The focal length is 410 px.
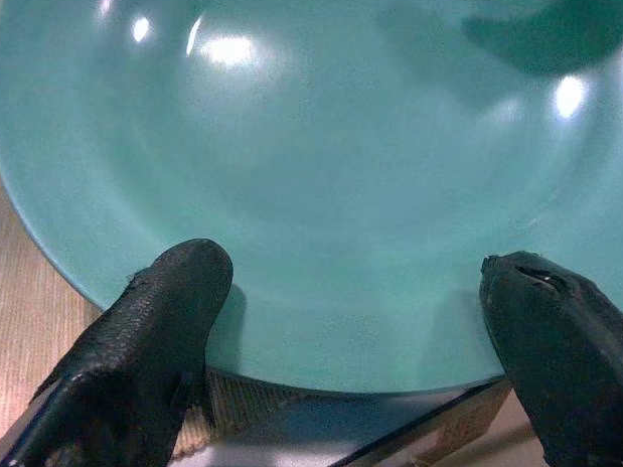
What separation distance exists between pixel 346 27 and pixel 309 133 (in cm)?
4.2

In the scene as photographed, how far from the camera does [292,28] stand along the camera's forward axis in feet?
0.47

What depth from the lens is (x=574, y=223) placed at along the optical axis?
0.11m

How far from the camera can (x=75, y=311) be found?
13.6cm

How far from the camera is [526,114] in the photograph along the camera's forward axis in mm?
130

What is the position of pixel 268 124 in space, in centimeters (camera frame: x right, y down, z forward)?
(-1.4, -3.5, 13.4)

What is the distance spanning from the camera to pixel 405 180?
126 millimetres

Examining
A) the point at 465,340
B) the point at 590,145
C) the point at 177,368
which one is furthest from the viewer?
the point at 590,145

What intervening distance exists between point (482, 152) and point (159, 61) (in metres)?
0.11

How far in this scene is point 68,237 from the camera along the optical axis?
11.1cm

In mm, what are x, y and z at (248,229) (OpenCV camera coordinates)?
(-19, -1, 122)

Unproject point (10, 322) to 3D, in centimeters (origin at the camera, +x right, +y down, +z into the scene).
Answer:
(-10.3, 3.1, 14.2)

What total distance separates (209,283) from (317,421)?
0.05 metres

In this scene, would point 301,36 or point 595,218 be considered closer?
point 595,218

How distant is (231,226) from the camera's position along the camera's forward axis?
12.2cm

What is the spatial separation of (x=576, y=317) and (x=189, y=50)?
0.452ft

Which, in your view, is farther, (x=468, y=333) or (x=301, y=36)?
(x=301, y=36)

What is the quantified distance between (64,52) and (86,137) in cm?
3.2

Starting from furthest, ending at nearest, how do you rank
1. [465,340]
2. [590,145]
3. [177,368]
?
[590,145] > [465,340] > [177,368]

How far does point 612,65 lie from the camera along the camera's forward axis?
0.13m

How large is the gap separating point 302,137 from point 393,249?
0.152 ft

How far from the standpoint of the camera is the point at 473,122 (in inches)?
5.12

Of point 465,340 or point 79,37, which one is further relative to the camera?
point 79,37
